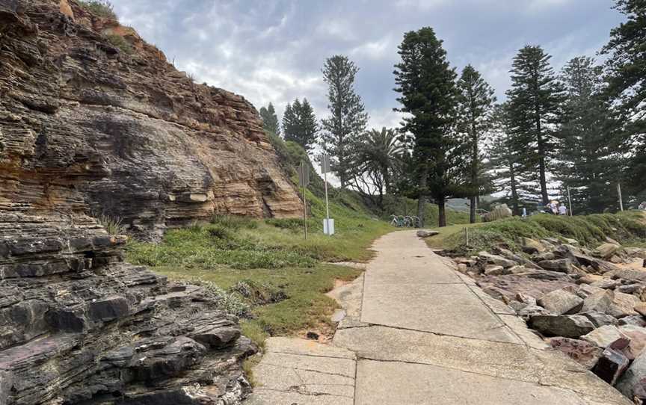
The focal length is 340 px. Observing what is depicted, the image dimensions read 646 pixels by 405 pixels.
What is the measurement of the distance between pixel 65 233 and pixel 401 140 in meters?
29.1

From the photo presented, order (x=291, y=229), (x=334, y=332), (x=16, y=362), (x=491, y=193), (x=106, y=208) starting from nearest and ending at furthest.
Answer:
1. (x=16, y=362)
2. (x=334, y=332)
3. (x=106, y=208)
4. (x=291, y=229)
5. (x=491, y=193)

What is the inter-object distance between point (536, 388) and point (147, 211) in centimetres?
1078

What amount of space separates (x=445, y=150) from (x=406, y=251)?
1746 centimetres

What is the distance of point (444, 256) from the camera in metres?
11.4

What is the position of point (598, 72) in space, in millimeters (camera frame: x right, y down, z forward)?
(20768, -9835, 25453)

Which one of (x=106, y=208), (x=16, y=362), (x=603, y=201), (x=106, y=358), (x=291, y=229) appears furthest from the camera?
(x=603, y=201)

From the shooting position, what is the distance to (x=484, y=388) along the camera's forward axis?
10.6 feet

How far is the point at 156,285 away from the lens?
4.00 m

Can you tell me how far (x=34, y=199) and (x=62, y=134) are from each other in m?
0.72

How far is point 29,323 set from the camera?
239 cm

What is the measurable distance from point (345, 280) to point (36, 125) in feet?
20.9

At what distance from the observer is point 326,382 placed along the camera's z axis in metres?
3.36

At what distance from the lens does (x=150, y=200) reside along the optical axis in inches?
428

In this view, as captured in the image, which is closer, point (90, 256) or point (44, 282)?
point (44, 282)

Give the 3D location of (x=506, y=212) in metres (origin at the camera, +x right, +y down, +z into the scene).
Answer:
(12.59, 0.69, 23.16)

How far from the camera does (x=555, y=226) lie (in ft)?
54.3

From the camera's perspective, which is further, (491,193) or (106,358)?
(491,193)

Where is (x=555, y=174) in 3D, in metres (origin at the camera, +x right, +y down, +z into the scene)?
(25.89, -3.12, 37.53)

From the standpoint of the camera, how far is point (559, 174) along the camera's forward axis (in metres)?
37.5

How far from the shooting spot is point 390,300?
20.3 feet

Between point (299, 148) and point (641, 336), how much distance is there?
35391 millimetres

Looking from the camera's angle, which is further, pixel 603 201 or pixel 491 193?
pixel 603 201
